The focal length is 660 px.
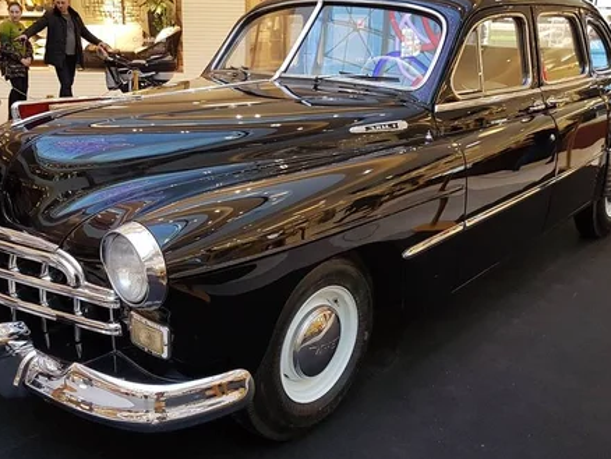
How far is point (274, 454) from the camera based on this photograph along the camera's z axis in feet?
7.88

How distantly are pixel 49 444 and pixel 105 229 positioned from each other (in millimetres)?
917

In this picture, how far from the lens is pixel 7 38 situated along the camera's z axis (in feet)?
25.6

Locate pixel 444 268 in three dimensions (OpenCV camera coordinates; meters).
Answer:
(0.61, 0.17, 2.92)

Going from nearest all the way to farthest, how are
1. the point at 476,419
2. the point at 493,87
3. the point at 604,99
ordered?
the point at 476,419
the point at 493,87
the point at 604,99

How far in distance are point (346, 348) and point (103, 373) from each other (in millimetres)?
1015

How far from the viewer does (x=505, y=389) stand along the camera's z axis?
2.89 meters

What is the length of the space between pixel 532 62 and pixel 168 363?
2573 mm

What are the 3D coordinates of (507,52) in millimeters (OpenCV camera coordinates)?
(1050, -924, 3452)

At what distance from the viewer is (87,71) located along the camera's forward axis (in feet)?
35.6

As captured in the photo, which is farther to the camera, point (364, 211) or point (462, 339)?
point (462, 339)

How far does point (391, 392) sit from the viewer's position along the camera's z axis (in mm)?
2827

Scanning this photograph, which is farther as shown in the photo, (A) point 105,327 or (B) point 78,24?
(B) point 78,24

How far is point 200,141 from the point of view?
2496 mm

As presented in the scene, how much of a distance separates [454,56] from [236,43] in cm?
142

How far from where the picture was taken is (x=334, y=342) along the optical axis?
99.8 inches

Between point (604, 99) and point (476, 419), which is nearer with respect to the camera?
point (476, 419)

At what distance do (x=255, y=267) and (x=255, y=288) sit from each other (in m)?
0.07

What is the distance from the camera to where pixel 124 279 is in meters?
1.89

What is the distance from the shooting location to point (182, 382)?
1.95 m

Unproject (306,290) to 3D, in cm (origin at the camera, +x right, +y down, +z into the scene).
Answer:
(0, 21, 225)

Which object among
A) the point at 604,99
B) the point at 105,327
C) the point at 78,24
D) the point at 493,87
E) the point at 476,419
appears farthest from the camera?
the point at 78,24

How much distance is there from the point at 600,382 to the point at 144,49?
30.5 ft
